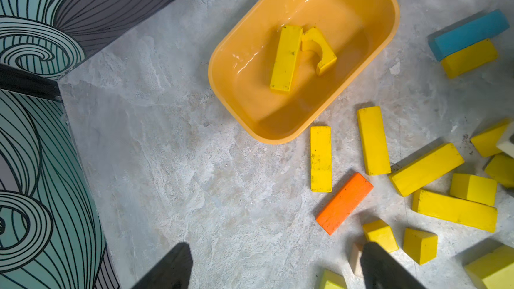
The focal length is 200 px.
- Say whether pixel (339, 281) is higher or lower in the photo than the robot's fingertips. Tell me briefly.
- Pixel (339, 281) is lower in the photo.
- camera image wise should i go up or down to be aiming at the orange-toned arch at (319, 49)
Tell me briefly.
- In the picture, up.
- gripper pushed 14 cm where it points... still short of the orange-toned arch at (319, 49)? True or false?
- true
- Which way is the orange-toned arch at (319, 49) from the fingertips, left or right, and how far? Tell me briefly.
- Roughly 6.5 cm right.
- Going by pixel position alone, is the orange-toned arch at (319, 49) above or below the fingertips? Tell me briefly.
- The orange-toned arch at (319, 49) appears above the fingertips in the image.
